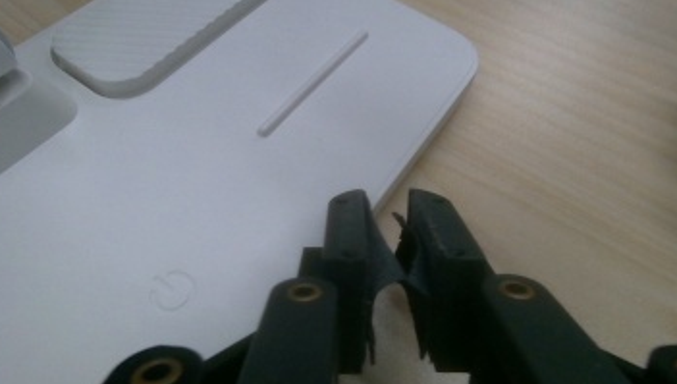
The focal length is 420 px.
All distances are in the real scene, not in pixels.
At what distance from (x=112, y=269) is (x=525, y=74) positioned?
0.16 m

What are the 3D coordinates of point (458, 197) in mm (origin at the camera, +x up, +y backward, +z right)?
(-2, -134, 39)

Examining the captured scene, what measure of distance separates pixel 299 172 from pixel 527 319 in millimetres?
76

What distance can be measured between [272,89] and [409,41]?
0.05 meters

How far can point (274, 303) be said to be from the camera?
6.4 centimetres

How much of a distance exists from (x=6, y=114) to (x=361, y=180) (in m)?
0.09

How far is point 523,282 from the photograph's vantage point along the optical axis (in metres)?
0.07

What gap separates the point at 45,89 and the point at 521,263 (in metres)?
0.14

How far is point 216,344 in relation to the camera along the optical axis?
0.273 ft

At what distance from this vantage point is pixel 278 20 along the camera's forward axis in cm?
15.0

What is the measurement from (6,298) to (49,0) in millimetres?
138

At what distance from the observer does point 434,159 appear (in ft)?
0.47

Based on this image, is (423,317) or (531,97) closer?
(423,317)

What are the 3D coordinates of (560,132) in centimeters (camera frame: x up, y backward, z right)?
(2.2, -15.0, 8.0)

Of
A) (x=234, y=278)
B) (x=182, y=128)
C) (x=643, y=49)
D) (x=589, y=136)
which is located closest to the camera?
(x=234, y=278)

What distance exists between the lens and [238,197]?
0.12 meters

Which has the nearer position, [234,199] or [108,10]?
[234,199]

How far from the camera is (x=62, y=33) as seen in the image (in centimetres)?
13.7

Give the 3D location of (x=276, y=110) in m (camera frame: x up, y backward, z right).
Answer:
(0.025, -0.130, -0.019)

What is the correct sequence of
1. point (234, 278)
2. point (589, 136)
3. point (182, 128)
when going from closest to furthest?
point (234, 278)
point (182, 128)
point (589, 136)

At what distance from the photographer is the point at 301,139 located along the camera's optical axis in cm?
12.6

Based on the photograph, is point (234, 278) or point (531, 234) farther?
point (531, 234)

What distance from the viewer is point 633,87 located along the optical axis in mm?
163
